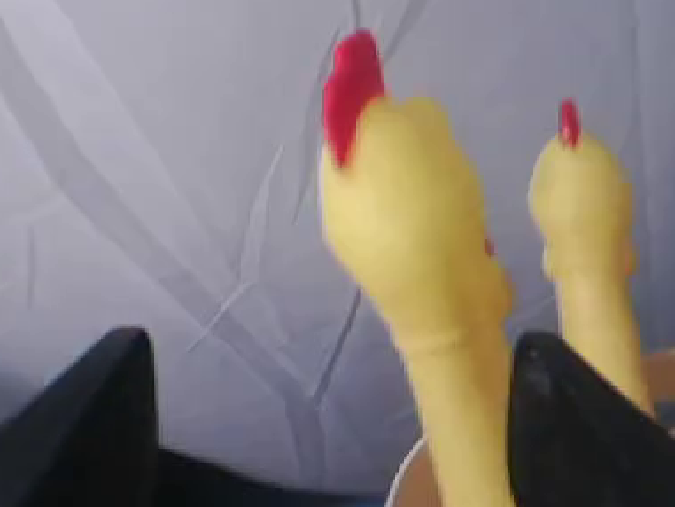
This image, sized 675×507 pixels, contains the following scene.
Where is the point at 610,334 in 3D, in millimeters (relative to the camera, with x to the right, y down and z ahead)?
(95, 28, 311)

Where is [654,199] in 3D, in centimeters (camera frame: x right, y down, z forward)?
(19.6, -3.4, 54.5)

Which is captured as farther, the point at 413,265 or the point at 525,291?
the point at 525,291

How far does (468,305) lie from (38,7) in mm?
270

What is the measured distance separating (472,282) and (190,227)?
31.7 centimetres

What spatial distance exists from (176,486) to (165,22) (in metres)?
0.510

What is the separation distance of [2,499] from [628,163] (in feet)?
1.606

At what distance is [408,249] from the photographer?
0.589ft

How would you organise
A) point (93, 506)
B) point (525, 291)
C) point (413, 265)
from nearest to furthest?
point (93, 506), point (413, 265), point (525, 291)

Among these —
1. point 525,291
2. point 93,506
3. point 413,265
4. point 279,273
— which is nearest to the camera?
point 93,506

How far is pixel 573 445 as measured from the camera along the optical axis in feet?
0.318

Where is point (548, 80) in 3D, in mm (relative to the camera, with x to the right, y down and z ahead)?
(113, -93, 463)

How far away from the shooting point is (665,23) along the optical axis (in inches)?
17.81

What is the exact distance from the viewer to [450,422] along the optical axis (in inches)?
7.59

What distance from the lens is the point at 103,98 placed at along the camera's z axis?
413mm

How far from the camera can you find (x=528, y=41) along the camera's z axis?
44.3cm

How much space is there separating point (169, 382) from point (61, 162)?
20.4cm

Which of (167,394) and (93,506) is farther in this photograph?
(167,394)

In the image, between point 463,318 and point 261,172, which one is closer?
point 463,318

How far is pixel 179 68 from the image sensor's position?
1.337 feet

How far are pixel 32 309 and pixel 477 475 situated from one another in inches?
15.46

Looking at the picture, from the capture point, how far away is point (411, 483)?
12.85 inches

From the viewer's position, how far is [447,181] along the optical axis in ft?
0.599
